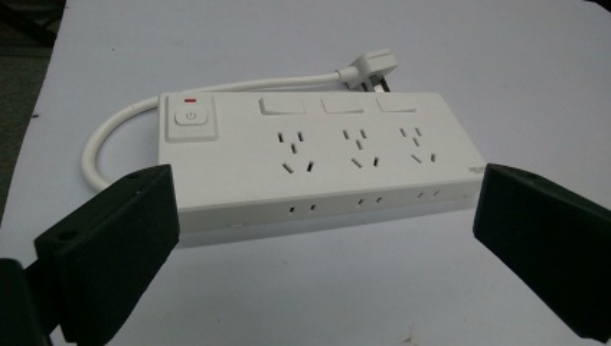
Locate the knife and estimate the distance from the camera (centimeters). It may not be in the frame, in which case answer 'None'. None
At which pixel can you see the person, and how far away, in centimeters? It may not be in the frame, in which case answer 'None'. None
In this image, which is closer: the spot at (482, 261) or the spot at (94, 19)? spot at (482, 261)
what depth is the power strip at (310, 163) at
Give it in centimeters. Just the number. It may not be in the frame, in which case answer 'None'. 18.7
Say the depth of the spot at (505, 176). Give it in centimeters. Just the number. 8.3
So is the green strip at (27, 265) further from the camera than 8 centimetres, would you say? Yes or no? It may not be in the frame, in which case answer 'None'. None
